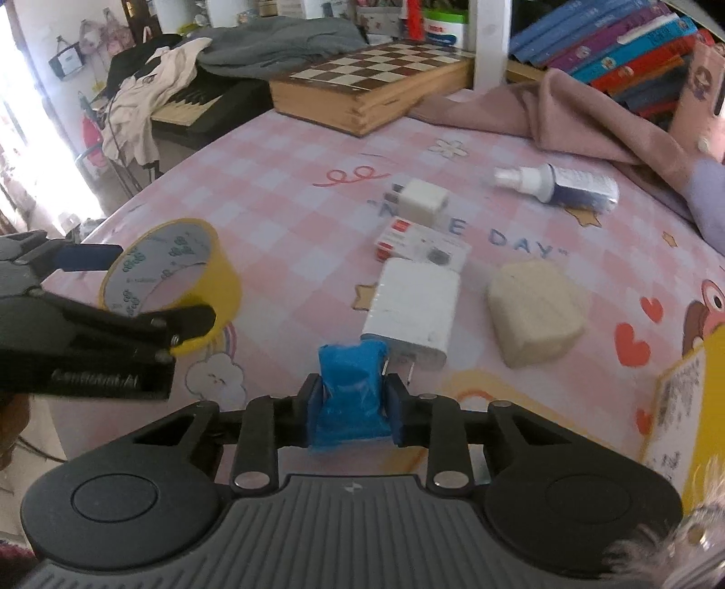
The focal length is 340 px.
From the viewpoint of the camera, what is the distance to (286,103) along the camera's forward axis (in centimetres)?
34.5

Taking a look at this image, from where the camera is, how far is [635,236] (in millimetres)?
212

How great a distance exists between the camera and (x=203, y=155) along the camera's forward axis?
33.3 centimetres

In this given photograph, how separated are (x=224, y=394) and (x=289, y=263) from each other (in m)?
0.10

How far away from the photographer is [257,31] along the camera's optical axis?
0.45m

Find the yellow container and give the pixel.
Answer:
(679, 398)

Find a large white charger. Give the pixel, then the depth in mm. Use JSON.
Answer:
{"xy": [414, 310], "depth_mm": 168}

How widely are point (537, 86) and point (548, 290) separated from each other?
311mm

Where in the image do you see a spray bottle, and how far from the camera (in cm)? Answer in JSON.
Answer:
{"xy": [557, 181], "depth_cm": 21.4}

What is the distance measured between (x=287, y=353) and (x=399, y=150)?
21.7cm

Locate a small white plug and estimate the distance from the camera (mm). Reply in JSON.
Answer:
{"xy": [423, 199], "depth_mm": 213}

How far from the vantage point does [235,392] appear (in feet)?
0.58

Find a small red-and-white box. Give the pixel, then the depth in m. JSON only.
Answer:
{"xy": [421, 247], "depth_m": 0.202}

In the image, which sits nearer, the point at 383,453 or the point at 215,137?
the point at 383,453

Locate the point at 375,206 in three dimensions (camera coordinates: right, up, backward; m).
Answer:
(0.019, 0.072, -0.249)

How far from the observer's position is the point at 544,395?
0.16 m

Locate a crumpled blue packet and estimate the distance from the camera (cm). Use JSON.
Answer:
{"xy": [351, 394], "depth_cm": 12.6}

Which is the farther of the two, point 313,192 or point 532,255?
point 313,192

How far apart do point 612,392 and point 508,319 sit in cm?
8.5

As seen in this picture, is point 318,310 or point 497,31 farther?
point 497,31

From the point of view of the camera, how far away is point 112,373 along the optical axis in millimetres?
111

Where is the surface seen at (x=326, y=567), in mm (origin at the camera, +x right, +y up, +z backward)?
(-3, -38, -38)

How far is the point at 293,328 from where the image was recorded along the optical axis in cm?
19.6
